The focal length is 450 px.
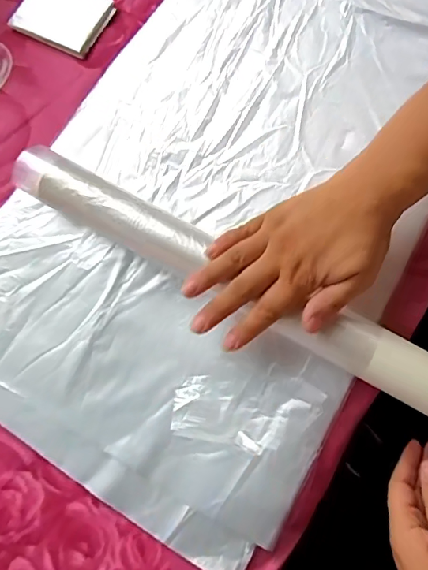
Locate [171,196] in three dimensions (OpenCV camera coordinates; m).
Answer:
(-0.032, -0.079, 0.382)

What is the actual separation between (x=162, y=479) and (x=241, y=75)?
33.1cm

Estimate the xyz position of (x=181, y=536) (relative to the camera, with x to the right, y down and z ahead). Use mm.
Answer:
(-16, 167, 353)

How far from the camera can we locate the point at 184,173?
15.09 inches

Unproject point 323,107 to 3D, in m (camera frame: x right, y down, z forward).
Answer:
(0.098, -0.160, 0.369)

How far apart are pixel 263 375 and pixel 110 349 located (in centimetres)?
11.9

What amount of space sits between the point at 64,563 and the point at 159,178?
285mm

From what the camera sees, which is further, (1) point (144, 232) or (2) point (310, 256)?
(1) point (144, 232)

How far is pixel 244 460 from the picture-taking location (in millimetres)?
350

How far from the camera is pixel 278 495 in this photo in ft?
1.139

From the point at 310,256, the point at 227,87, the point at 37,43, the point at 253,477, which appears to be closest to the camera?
the point at 310,256

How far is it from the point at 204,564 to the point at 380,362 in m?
0.182

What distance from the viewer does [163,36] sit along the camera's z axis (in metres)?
0.401

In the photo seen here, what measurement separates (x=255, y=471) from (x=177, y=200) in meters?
0.214

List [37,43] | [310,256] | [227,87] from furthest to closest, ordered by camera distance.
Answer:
[37,43], [227,87], [310,256]

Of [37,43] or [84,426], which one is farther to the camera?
[37,43]

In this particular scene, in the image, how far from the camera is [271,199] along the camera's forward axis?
370 millimetres

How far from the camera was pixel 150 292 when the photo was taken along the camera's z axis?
37.6 centimetres

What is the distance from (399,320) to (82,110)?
1.067 ft

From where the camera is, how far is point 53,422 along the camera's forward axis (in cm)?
37.8

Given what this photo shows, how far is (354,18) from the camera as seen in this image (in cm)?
37.0

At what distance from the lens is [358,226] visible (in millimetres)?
286
